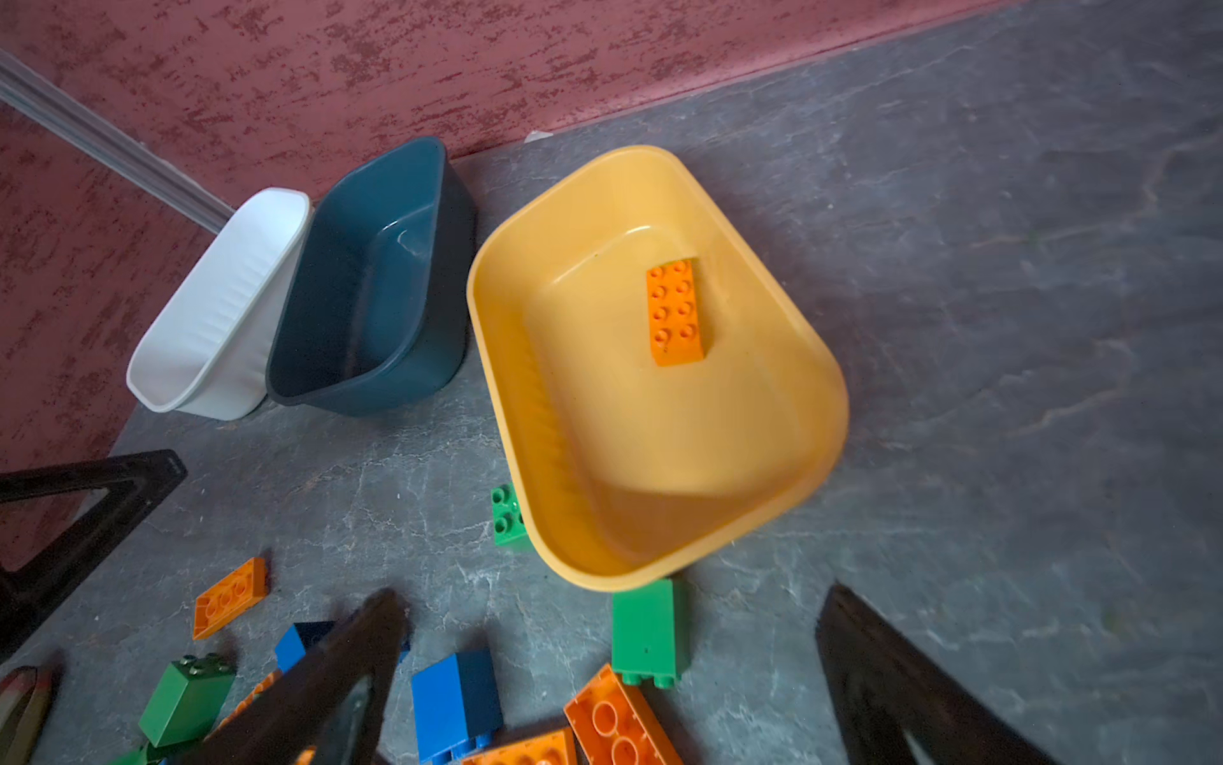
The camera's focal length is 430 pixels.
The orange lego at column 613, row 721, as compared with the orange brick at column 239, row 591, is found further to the right in the image.
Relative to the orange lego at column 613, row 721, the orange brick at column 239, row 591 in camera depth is farther.
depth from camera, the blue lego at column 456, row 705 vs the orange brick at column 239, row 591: closer
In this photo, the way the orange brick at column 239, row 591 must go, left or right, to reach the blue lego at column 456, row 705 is right.
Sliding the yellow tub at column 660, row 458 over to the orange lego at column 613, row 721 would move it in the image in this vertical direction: down.
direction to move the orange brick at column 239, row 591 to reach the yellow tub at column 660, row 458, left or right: right
